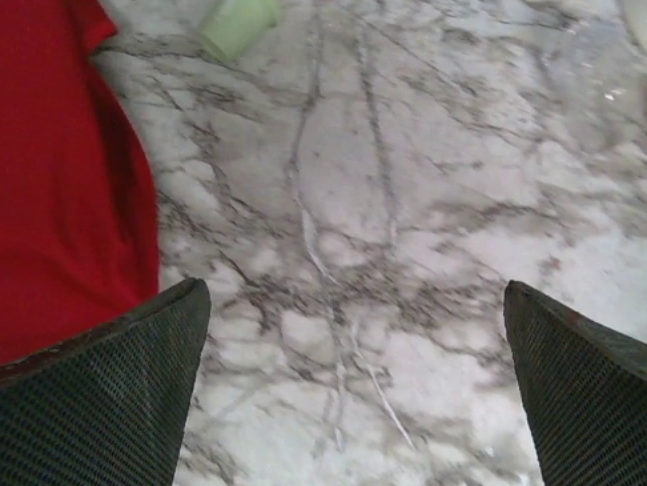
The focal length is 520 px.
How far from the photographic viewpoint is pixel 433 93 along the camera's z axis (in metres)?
0.326

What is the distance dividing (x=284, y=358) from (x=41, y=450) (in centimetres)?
19.9

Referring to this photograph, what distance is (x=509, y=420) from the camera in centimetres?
28.8

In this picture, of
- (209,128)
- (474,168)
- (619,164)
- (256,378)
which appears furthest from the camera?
(619,164)

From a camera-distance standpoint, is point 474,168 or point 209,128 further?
point 474,168

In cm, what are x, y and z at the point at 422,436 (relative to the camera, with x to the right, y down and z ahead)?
(5.3, 10.3, 27.7)

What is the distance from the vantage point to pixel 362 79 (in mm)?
318

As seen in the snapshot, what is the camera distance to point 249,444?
26.1 centimetres

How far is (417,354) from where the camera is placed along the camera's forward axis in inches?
11.27

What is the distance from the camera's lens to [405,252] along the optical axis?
29.8 cm

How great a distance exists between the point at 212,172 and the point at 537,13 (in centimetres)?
25.6

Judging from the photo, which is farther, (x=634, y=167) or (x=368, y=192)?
(x=634, y=167)

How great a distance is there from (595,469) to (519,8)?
1.141 ft

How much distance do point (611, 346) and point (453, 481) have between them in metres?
0.213

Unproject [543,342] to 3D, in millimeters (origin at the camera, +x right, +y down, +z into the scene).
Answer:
(50, 23, 115)

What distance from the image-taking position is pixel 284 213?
29.0cm

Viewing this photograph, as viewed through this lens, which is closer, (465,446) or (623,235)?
(465,446)

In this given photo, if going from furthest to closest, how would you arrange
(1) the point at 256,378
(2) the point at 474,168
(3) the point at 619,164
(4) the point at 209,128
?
(3) the point at 619,164 > (2) the point at 474,168 > (4) the point at 209,128 > (1) the point at 256,378

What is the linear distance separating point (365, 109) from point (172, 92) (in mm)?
111

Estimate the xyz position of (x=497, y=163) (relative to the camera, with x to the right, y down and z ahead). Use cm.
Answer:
(11.1, -5.1, 32.3)

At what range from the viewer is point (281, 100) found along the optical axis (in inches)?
12.00

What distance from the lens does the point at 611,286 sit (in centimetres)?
31.9

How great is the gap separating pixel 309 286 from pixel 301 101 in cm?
10.9
